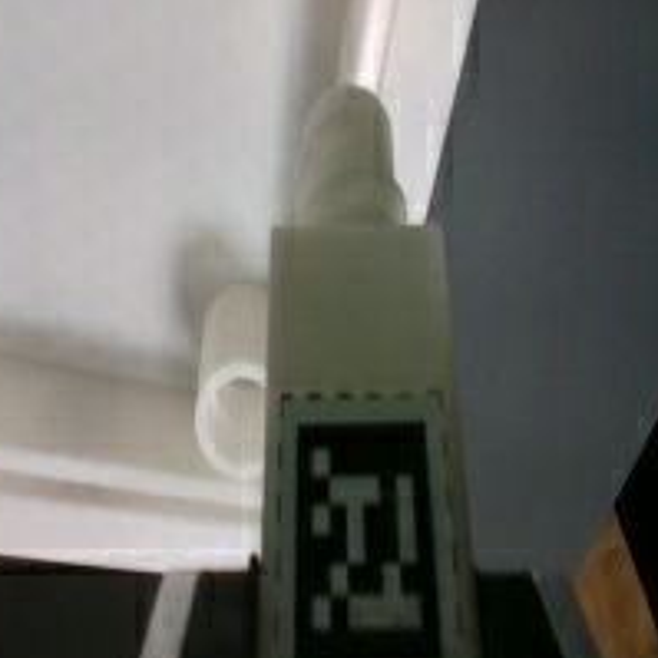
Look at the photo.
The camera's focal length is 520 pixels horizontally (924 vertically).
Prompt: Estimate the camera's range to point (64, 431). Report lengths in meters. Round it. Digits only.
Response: 0.18

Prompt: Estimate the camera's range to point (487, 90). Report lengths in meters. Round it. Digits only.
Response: 0.18

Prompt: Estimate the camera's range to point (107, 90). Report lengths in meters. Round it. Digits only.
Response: 0.16

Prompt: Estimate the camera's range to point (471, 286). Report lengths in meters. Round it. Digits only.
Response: 0.21

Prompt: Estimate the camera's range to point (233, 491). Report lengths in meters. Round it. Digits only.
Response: 0.20

